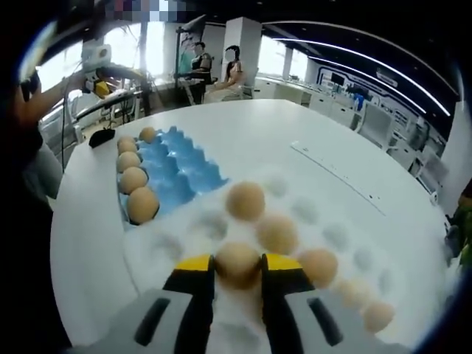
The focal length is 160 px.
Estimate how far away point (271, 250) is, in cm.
13.3
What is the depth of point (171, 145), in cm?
26.2
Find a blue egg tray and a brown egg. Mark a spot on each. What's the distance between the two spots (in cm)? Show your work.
Blue egg tray: at (179, 172), depth ~ 19.6 cm
Brown egg: at (245, 199), depth ~ 15.8 cm
Difference across the image ~ 9.0 cm
Depth difference = 19.6 - 15.8 = 3.8 cm
Distance = sqrt(difference across the image**2 + depth difference**2) = sqrt(9.0**2 + 3.8**2) = 9.8 cm
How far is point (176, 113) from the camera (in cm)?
50.4
